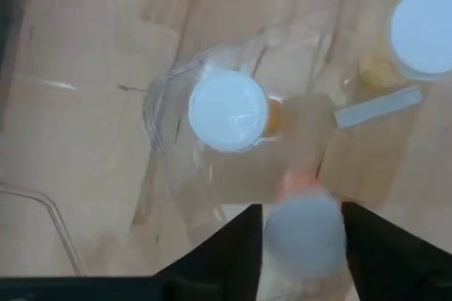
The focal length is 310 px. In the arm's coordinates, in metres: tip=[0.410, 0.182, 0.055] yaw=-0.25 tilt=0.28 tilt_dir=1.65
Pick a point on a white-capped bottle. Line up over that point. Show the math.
White-capped bottle: at (304, 232)
Spot straight below the gripper: (300, 216)
Gap right in the picture ≈ 0.001 m
Gap up in the picture ≈ -0.001 m
Picture right, in the arm's axes = (cos(yaw), sin(yaw)) = (cos(-0.25), sin(-0.25)) = (0.969, -0.247)
Picture up, in the arm's axes = (-sin(yaw), cos(yaw)) = (0.247, 0.969)
Move = gap right × picture right + gap up × picture up = 0.001 × (0.969, -0.247) + (-0.001) × (0.247, 0.969) = (0.001, -0.001) m
Goal = tip + move = (0.410, 0.182) + (0.001, -0.001) = (0.411, 0.181) m
Length of the move = √(0.001² + (-0.001)²) = 0.001 m
Lined up to begin with (within 0.02 m)? 0.001 < 0.02, so yes
